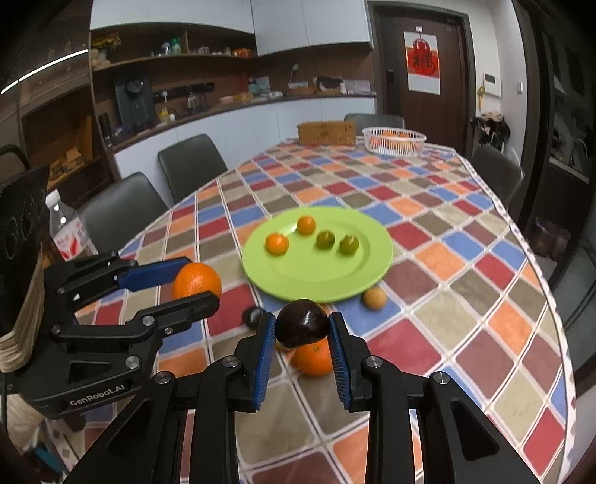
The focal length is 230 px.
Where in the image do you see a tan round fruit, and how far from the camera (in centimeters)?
(374, 298), 24.6 centimeters

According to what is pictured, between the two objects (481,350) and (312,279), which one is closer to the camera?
(481,350)

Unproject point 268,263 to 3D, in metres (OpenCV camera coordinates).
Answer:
(-0.047, 0.010, 0.326)

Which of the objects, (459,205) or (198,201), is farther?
(198,201)

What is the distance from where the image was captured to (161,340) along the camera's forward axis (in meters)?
0.099

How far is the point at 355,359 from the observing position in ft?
0.265

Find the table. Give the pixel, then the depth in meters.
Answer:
(447,335), 0.211 meters

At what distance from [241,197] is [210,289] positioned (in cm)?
45.9

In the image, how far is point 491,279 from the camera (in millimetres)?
257

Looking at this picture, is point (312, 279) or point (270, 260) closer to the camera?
point (312, 279)

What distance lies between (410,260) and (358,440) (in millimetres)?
252

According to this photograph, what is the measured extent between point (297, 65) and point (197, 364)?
8.061 feet

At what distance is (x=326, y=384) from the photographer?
19.3 centimetres

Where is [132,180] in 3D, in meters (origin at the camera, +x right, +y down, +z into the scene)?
(-0.710, -0.320, 0.736)

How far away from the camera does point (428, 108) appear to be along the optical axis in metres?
1.665

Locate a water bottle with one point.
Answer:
[67, 231]

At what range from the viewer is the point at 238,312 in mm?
273

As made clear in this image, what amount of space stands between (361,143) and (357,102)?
3.428 ft

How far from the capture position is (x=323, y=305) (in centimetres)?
26.9

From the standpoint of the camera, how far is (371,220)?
0.369m

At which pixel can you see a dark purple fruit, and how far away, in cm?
[303,323], 11.1 cm
